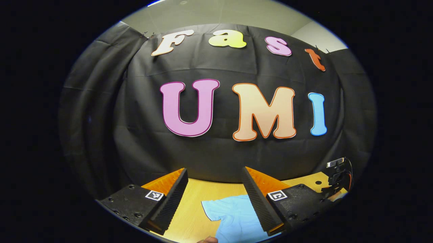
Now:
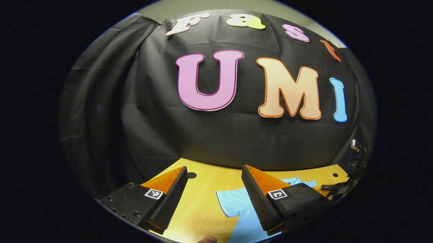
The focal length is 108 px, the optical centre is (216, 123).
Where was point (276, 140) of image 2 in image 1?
[251, 158]
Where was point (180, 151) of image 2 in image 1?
[169, 168]
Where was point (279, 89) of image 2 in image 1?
[252, 114]
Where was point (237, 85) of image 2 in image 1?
[213, 114]
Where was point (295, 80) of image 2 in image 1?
[269, 103]
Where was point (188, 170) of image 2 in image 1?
hidden
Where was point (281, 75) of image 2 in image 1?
[255, 100]
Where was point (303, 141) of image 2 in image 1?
[278, 157]
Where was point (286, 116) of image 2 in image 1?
[259, 139]
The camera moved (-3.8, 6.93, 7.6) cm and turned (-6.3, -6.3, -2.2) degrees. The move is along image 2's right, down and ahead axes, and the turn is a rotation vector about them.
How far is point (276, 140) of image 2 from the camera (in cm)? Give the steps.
Same point in image 1: (251, 158)
Lens distortion: too large to triangulate
Depth by eye ≈ 41.3 cm
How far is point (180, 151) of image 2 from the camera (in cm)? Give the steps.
Same point in image 1: (169, 168)
Lens distortion: too large to triangulate
Depth by eye ≈ 53.3 cm
